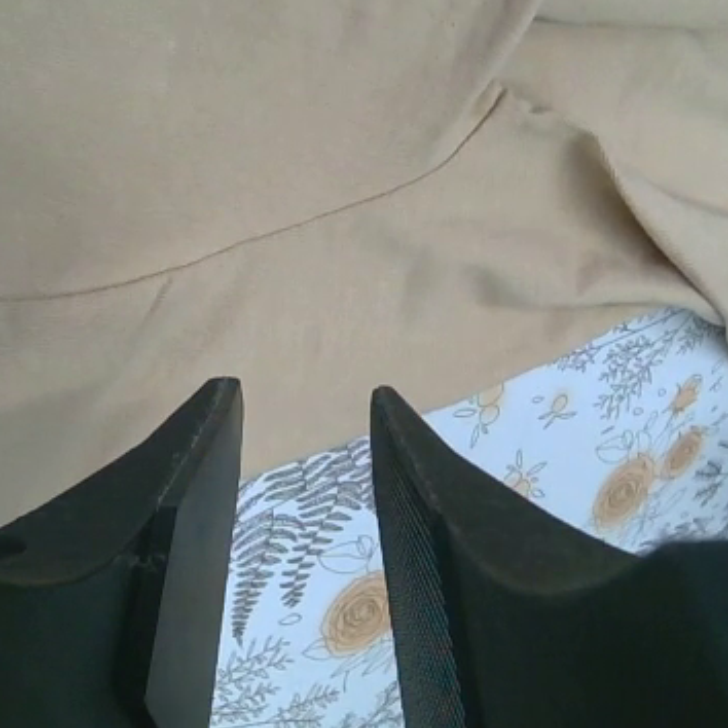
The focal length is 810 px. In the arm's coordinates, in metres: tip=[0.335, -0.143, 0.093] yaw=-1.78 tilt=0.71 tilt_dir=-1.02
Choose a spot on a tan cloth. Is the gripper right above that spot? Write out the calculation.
Tan cloth: pixel (79, 107)
Where the gripper would land: (174, 291)
Offset right in the picture ≈ -0.019 m
Offset up in the picture ≈ 0.046 m
Picture right, in the arm's axes = (cos(yaw), sin(yaw)) = (cos(-1.78), sin(-1.78)) = (-0.208, -0.978)
Picture up, in the arm's axes = (-sin(yaw), cos(yaw)) = (0.978, -0.208)
Move = offset right × picture right + offset up × picture up = -0.019 × (-0.208, -0.978) + 0.046 × (0.978, -0.208) = (0.049, 0.009) m
New position = tip + move = (0.335, -0.143) + (0.049, 0.009) = (0.384, -0.134) m
Distance to move = √(0.049² + 0.009²) = 0.050 m
Lined up (within 0.02 m)? 0.050 ≥ 0.02, so no
